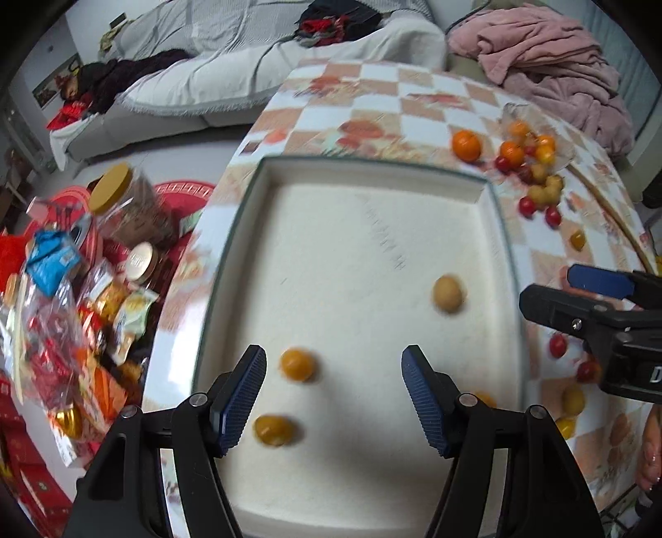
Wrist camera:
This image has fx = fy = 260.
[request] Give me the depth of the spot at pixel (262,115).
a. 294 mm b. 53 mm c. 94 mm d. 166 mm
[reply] a
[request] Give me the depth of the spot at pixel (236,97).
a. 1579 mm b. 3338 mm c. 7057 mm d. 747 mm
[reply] d
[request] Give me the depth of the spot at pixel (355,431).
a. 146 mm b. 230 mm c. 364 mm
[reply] a
